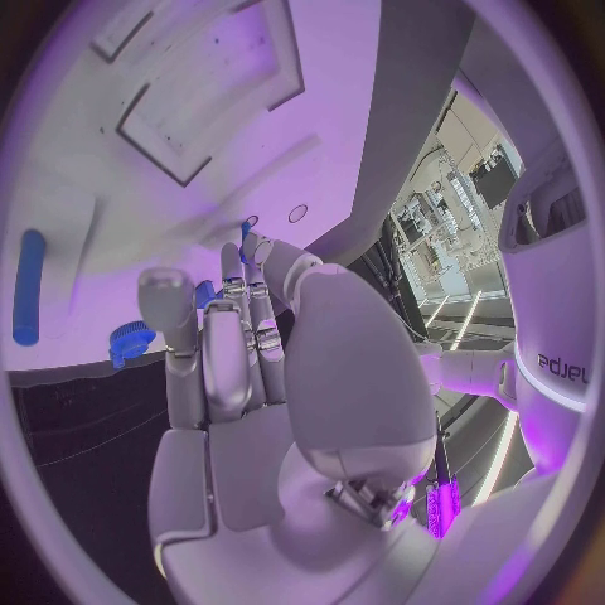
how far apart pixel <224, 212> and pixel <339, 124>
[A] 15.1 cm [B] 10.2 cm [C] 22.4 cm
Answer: [B] 10.2 cm
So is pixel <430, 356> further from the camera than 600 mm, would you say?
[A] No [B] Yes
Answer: [A] No
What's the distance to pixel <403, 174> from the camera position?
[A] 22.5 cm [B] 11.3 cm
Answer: [A] 22.5 cm
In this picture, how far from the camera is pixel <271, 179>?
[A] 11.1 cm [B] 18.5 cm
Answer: [A] 11.1 cm
